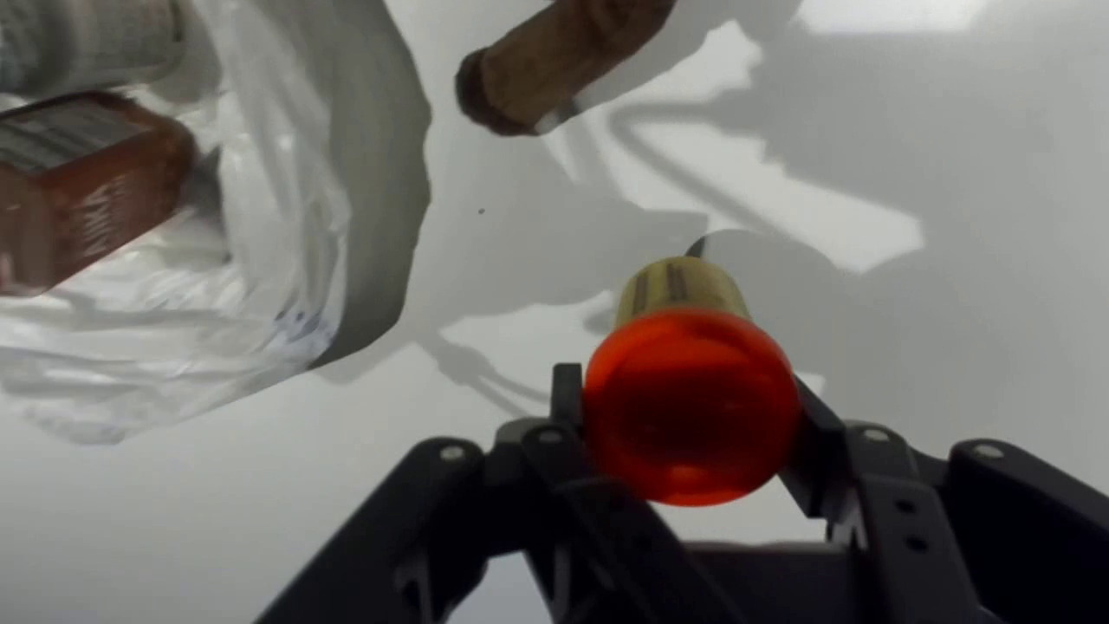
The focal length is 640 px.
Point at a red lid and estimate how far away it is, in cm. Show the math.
Position in the image: (690, 388)
Edge pixels: (585, 407), (800, 407)
Size in the image = 800 - 585 = 215 px
Real size ≈ 4.7 cm
Depth = focal length × real size / size in the image = 640 × 4.7 / 215 = 14.0 cm
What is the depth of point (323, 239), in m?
0.227
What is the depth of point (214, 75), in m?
0.235
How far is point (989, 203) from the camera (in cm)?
22.5
